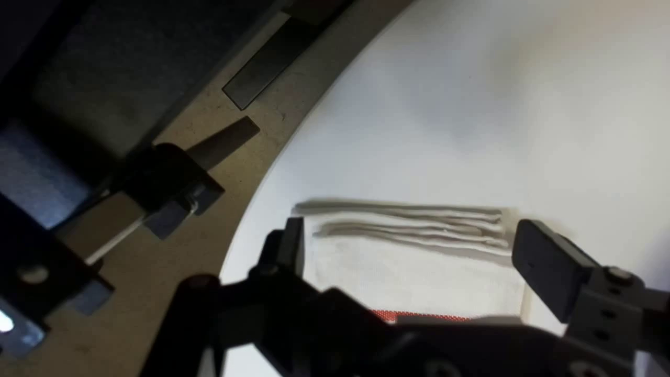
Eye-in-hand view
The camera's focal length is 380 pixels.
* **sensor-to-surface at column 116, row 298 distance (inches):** 52
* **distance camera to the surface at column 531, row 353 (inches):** 3
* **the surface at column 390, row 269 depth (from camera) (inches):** 11
